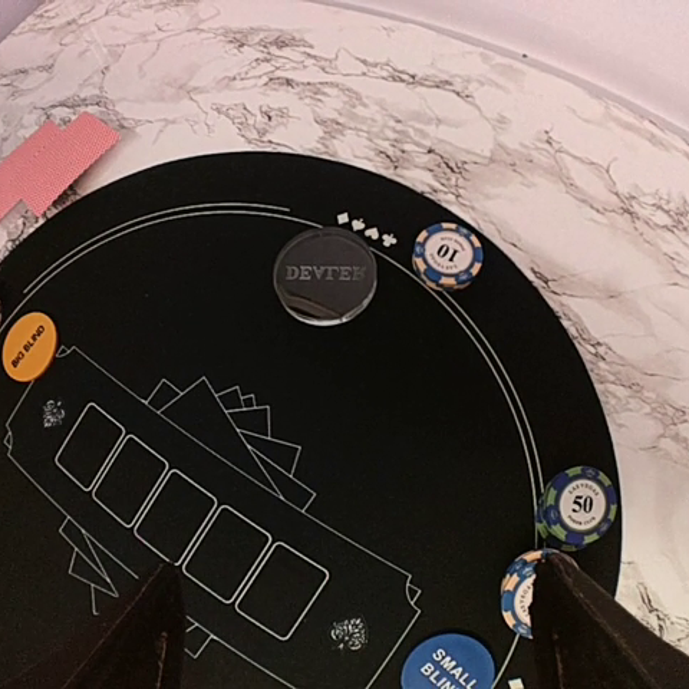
(1) If the camera image were flipped horizontally, on which side of the blue button located at [450, 661] would the orange button located at [29, 350] appear, right or left?
Solution: Right.
(2) Scanning this photo from bottom to top, which of the orange button located at [29, 350] or the blue button located at [450, 661] do you reach last?
Solution: The orange button.
(3) If you scanned the image starting at its left edge, which would you reach last, the blue button located at [450, 661] or the orange button located at [29, 350]?
Solution: The blue button.
